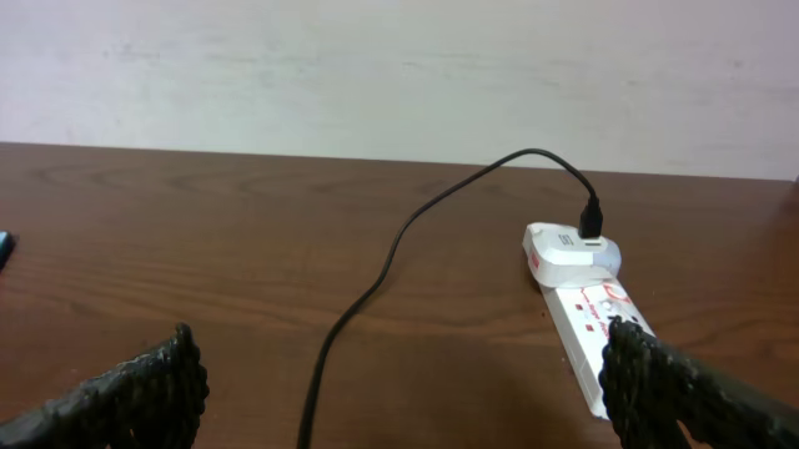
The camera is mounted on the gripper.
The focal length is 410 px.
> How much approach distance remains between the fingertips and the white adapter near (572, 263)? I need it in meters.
0.207
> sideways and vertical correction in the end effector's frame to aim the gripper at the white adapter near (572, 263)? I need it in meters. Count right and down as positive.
0.138, 0.091
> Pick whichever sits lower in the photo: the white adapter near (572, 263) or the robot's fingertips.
the robot's fingertips
